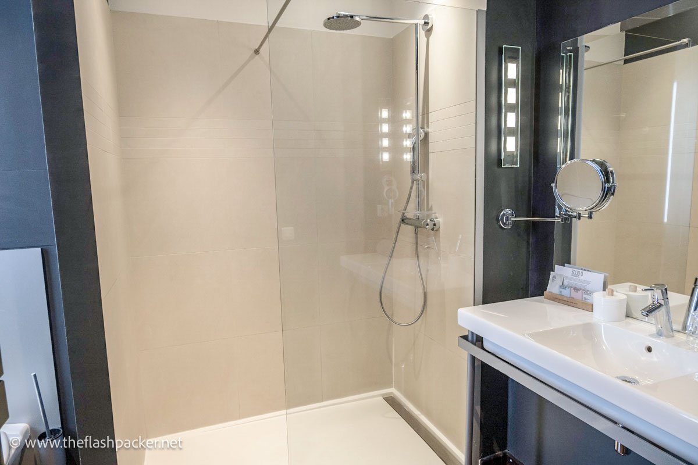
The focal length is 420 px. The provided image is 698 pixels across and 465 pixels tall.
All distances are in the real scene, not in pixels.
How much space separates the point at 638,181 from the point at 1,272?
6.91 ft

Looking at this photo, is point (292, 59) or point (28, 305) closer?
point (28, 305)

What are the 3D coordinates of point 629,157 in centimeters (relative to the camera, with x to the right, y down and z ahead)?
(99, -26, 148)

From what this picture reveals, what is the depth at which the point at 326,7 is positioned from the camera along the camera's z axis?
1569 millimetres

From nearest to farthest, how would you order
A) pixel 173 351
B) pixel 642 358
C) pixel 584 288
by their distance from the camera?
pixel 642 358, pixel 584 288, pixel 173 351

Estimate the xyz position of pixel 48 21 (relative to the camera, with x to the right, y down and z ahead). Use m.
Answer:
(-0.90, -0.63, 1.25)

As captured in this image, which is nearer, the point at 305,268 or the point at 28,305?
the point at 28,305

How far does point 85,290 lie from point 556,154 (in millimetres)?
1821

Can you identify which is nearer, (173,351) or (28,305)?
(28,305)

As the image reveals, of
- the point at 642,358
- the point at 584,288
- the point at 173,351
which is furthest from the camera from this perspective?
the point at 173,351

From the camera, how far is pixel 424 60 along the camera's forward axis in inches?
64.7

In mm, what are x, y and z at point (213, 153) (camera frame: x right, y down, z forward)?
(-768, -448, 2377)

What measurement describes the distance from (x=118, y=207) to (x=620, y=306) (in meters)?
2.14

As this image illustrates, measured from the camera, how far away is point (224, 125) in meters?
2.38

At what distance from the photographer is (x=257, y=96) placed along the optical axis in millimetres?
2420

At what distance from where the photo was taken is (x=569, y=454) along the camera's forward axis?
1.64 metres

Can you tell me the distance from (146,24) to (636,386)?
8.41 ft

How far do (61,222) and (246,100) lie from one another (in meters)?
1.35

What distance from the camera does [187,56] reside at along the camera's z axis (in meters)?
2.28

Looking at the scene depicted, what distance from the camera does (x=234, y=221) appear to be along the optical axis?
96.0 inches

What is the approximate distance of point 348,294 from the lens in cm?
178

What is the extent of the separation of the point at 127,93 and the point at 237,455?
2018mm

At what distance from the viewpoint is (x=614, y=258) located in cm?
155
